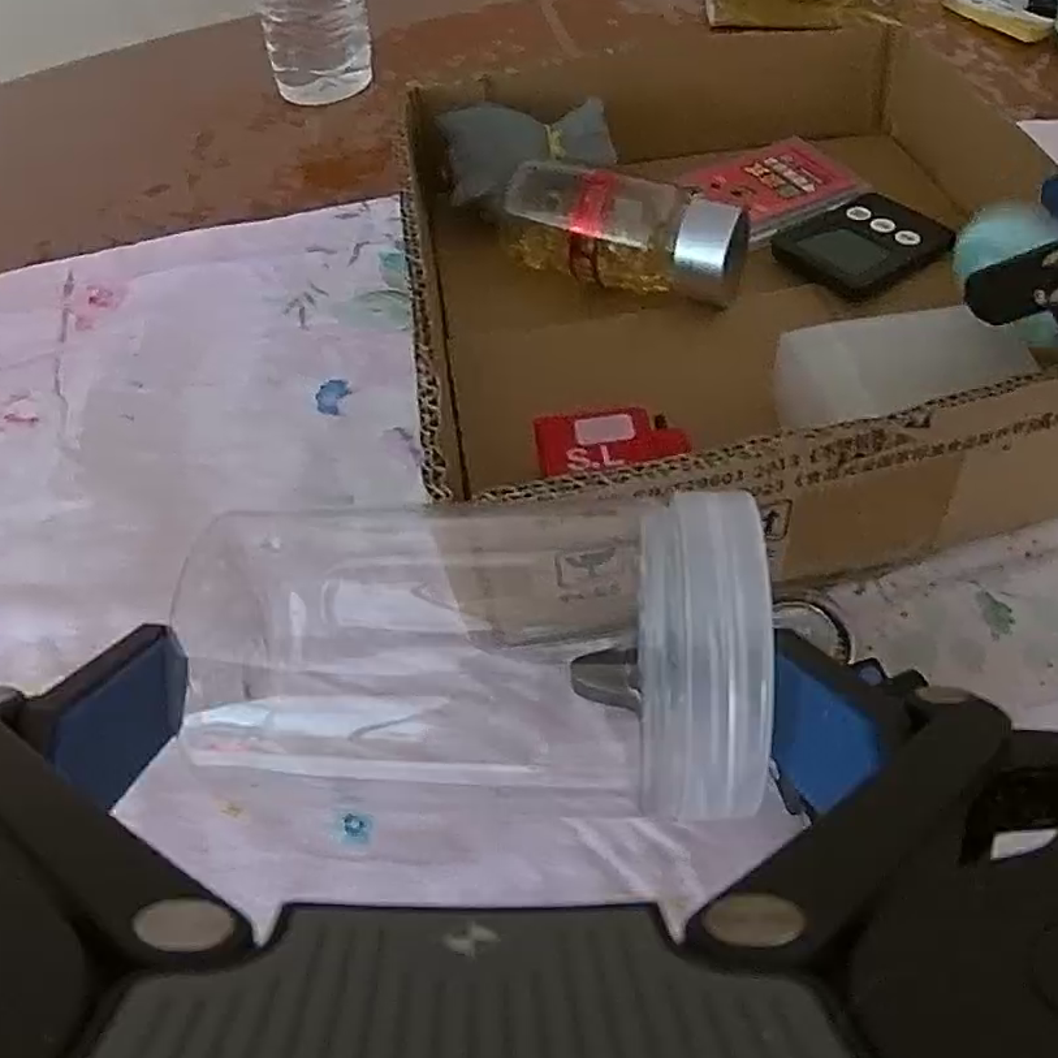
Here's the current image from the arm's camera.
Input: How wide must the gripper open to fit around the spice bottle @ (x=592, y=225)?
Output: 4.4 centimetres.
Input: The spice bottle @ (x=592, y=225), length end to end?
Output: 9.8 centimetres.
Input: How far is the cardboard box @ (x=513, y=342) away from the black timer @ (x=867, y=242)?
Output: 15.3 centimetres.
